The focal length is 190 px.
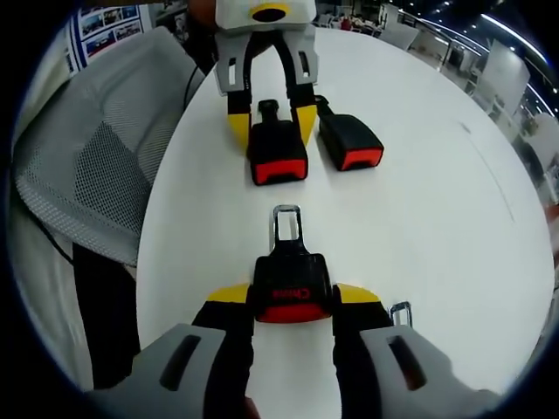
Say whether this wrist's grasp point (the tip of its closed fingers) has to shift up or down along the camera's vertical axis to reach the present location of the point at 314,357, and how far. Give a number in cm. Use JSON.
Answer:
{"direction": "down", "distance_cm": 4.4}

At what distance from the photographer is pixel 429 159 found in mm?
201

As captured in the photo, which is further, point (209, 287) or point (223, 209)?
point (223, 209)

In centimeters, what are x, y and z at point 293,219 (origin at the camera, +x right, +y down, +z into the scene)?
(0.7, 0.8, 15.2)

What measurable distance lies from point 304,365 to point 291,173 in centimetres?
15.7

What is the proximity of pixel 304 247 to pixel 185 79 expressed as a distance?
1.306 feet

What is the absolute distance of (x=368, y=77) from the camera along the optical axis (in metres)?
0.314

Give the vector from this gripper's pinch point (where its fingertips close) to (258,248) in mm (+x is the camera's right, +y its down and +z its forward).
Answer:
(-25, -31, 18)

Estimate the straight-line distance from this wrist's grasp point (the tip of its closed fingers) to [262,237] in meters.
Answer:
0.050

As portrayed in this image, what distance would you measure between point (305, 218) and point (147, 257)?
0.500ft

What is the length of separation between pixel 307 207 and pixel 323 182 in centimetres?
3.3

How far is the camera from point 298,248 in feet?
0.441

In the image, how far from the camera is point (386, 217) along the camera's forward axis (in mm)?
155

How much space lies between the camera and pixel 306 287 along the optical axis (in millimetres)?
108

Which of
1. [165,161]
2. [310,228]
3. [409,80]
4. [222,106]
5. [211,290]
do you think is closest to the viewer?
[211,290]

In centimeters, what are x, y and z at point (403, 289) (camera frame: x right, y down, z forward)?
(10.1, 6.7, 12.2)

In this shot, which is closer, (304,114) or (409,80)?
(304,114)

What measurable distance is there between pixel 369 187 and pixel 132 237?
25.2cm

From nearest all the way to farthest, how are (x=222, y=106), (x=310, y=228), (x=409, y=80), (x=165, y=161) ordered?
(x=310, y=228) < (x=165, y=161) < (x=222, y=106) < (x=409, y=80)

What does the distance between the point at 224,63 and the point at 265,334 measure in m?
0.221

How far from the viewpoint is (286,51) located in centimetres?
12.5

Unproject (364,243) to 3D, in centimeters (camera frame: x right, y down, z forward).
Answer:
(6.7, 2.9, 14.4)

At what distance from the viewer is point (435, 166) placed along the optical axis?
7.65 inches

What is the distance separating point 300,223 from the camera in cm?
14.7

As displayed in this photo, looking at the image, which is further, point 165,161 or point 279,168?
point 165,161

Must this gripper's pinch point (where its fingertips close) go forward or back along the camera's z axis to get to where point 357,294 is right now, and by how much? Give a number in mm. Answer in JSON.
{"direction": "back", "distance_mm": 35}

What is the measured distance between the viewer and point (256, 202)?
0.163m
